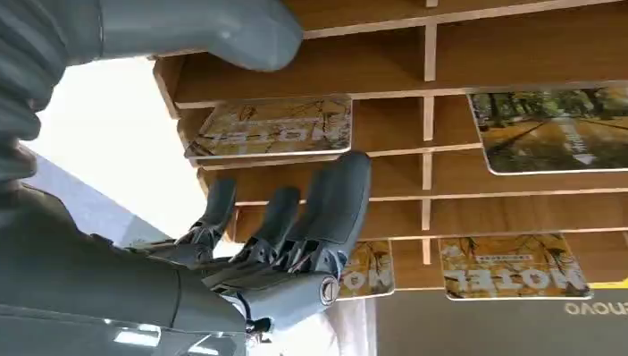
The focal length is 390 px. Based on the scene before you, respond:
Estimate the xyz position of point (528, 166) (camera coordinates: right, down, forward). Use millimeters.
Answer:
(63, -3, 115)

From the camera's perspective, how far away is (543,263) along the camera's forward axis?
0.165 m

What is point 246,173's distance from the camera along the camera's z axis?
189mm

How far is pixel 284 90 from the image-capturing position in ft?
0.481

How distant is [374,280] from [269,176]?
0.069 meters

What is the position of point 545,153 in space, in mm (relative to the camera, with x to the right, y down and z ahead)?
(69, -7, 117)

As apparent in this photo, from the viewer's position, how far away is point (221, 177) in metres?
0.186

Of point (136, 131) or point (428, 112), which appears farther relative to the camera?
point (136, 131)

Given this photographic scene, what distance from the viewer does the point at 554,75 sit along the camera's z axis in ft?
0.441

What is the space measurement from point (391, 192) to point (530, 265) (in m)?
0.066

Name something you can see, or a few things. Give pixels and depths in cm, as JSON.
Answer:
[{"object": "cards", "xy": [275, 126], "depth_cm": 13.3}]

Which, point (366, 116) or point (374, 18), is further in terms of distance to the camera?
point (366, 116)

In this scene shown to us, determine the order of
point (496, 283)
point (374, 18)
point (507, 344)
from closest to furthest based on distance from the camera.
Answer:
1. point (374, 18)
2. point (496, 283)
3. point (507, 344)

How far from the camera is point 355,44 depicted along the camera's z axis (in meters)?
0.154

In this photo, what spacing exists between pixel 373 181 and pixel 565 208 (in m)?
0.089

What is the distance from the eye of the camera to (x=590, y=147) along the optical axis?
11.7 cm

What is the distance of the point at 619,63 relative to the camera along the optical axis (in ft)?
0.440

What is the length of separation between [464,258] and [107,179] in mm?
369
